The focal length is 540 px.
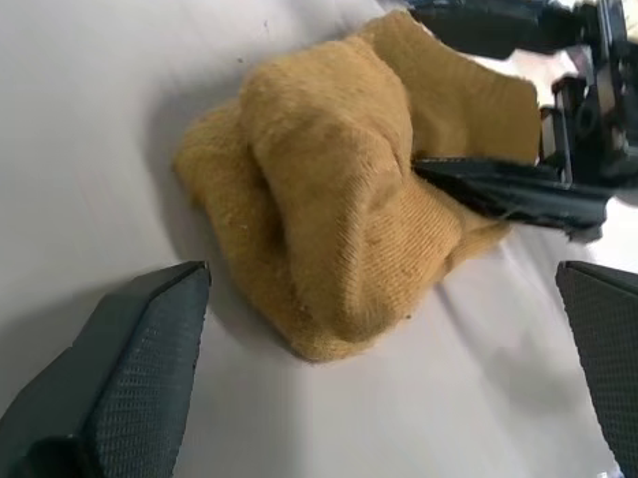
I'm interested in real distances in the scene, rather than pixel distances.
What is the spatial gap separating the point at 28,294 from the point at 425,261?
0.090 metres

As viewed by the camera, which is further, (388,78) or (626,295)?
(388,78)

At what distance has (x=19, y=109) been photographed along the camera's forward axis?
10.3 cm

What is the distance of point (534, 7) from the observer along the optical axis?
0.221 m

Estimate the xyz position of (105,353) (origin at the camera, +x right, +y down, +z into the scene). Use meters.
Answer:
(-0.026, 0.014, 0.068)

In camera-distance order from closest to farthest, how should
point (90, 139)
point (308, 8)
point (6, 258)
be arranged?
1. point (6, 258)
2. point (90, 139)
3. point (308, 8)

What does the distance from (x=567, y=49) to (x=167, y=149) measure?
0.615 ft

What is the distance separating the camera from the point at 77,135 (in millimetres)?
109

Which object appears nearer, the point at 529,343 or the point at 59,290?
the point at 59,290

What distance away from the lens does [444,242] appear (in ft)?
0.507

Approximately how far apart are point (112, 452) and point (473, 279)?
0.164 metres

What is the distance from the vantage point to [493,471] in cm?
15.8

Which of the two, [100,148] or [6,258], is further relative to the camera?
[100,148]

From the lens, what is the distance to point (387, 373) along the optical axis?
143 mm

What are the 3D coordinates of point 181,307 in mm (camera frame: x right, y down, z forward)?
(-22, 11, 88)

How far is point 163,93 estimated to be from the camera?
13.1 cm

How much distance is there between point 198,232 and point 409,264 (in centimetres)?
5.0

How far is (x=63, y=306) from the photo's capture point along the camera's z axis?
0.092 m

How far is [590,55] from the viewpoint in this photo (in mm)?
215

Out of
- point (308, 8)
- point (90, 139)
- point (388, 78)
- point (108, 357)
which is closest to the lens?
point (108, 357)

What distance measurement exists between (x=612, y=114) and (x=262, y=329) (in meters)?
0.158

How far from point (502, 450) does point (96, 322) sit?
0.456 feet

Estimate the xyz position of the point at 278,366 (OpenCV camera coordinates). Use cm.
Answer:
(-0.9, 2.8, 11.7)
